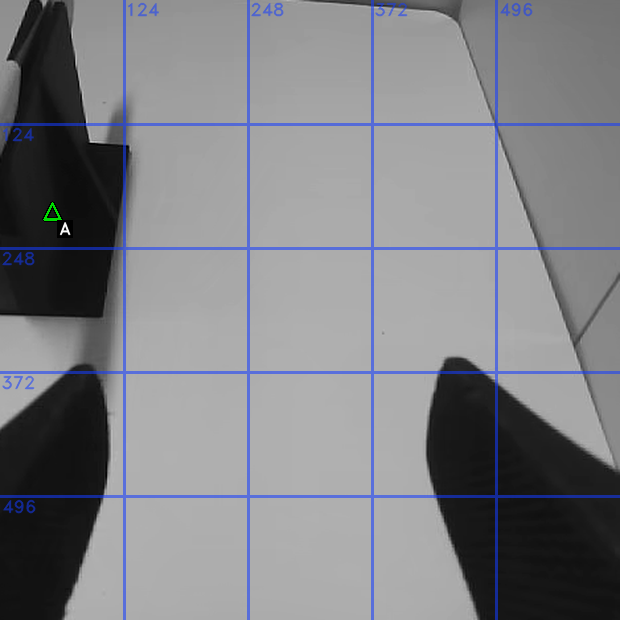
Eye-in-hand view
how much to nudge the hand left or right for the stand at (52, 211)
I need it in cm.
From here, 12.7 cm left.
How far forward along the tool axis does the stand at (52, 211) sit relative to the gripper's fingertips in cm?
27.6 cm more.
